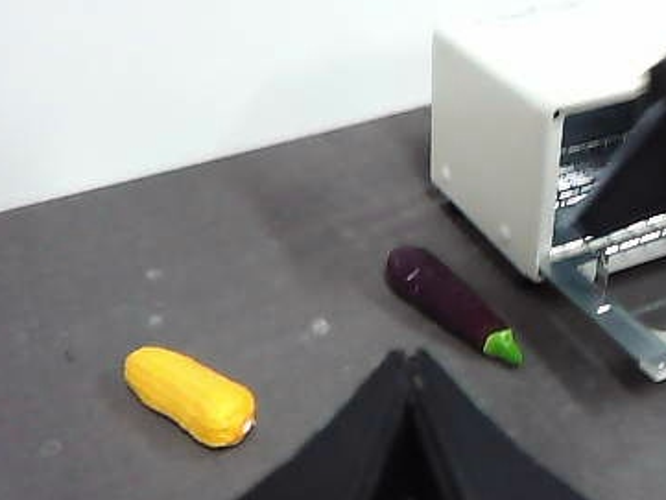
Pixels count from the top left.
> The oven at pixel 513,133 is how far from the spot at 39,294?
461 mm.
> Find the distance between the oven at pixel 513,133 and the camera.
699 mm.
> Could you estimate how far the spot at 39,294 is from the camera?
812 mm.
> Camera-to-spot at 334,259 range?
827 mm.
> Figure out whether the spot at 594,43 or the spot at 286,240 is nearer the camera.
The spot at 594,43.
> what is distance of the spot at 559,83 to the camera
663 mm.
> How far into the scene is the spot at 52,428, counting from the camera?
673 mm.
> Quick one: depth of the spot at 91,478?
631 mm.
